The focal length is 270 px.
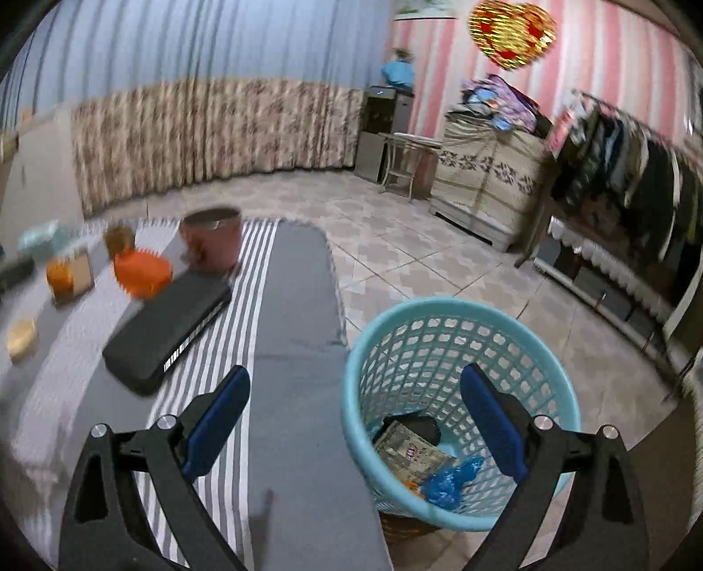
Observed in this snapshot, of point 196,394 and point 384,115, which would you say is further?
point 384,115

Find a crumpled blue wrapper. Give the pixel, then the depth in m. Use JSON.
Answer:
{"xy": [449, 482], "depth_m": 0.260}

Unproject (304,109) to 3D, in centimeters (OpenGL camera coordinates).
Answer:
(-45.9, 169.9, -223.0)

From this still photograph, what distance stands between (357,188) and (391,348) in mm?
2306

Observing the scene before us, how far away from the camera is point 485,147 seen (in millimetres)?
1551

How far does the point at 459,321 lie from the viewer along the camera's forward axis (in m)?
0.310

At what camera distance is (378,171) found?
2.589 m

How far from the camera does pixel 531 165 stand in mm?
1361

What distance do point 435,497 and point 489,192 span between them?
73.49 inches

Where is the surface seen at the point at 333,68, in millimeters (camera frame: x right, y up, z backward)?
(-182, 2136, -2075)

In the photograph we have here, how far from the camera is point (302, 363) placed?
234 mm

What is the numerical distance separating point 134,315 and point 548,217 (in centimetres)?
218.1

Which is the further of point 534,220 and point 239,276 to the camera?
point 534,220

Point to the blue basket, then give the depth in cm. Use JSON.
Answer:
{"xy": [459, 306], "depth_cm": 30.2}

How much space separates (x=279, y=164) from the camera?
8.100 feet

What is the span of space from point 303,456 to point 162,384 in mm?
134

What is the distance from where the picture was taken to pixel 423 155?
2237mm

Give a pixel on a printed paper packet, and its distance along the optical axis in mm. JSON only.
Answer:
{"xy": [412, 446], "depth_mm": 311}

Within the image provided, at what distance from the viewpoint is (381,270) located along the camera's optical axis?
130.4cm

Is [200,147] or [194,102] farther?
[200,147]
